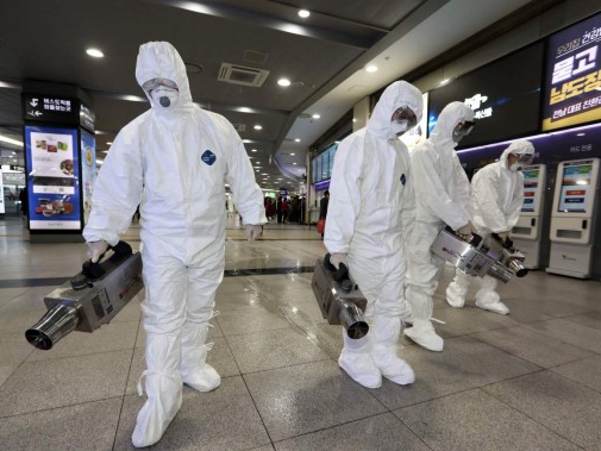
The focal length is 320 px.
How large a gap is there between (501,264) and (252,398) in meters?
2.07

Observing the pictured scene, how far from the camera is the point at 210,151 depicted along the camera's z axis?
1494 mm

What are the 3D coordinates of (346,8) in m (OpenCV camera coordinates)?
(0.65, -3.02, 4.47)

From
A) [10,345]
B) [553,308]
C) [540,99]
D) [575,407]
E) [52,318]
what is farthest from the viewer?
[540,99]

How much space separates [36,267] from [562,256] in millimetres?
7561

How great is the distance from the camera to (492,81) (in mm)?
4984

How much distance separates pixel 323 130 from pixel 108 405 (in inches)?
420

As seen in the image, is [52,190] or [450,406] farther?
[52,190]

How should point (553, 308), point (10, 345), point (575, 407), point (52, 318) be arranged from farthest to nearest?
1. point (553, 308)
2. point (10, 345)
3. point (575, 407)
4. point (52, 318)

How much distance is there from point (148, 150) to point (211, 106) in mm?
7743

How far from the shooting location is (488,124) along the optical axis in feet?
17.0

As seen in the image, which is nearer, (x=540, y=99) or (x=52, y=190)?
(x=540, y=99)

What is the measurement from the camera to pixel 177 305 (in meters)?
1.43

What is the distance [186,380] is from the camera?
5.58 ft

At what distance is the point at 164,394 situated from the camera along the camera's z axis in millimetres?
1383

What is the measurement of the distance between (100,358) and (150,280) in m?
1.06

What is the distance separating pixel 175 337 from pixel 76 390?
0.77 metres

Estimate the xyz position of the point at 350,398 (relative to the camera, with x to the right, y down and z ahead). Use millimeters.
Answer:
(260, 895, 1658)

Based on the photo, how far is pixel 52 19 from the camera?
4600mm

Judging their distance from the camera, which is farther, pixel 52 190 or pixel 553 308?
pixel 52 190

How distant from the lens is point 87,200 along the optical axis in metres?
7.75

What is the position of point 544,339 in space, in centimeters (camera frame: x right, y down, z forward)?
(186, 87, 241)

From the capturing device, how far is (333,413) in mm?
1532
